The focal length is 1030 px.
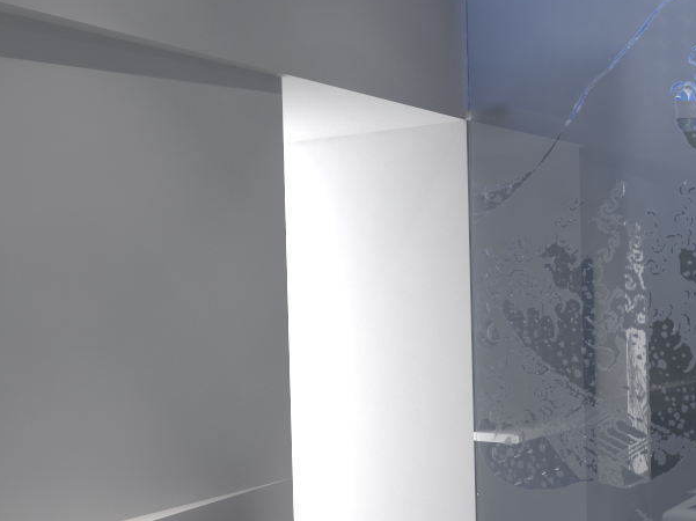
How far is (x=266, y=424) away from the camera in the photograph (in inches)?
109

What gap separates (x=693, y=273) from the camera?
3075mm

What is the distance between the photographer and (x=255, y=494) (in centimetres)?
268

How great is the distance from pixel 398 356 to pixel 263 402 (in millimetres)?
1115

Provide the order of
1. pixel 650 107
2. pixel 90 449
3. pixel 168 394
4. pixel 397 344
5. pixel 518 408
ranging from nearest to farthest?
pixel 90 449, pixel 168 394, pixel 650 107, pixel 518 408, pixel 397 344

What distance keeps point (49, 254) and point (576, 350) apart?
1768mm

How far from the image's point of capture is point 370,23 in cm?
316

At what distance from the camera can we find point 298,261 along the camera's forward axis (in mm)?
4093

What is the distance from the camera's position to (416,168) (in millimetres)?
3745

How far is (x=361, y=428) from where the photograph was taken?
389 cm

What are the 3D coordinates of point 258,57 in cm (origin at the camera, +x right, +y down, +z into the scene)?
(-23, -53, 274)

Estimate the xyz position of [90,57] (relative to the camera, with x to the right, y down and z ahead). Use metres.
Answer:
(-0.57, -0.45, 2.36)

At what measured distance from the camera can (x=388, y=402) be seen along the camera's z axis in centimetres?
381

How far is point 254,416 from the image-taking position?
2.72 m

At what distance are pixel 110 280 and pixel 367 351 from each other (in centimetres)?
164

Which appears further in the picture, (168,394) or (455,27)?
(455,27)

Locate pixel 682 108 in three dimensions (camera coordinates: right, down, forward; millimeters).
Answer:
(1027, -469, 3104)

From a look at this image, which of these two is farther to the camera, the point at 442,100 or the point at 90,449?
the point at 442,100

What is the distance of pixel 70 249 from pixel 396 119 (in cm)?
158

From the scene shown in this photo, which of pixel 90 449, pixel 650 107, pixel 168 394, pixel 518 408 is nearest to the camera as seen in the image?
pixel 90 449

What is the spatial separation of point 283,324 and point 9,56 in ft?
3.29

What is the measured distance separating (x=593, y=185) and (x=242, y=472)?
146 centimetres

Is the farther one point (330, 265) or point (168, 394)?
point (330, 265)
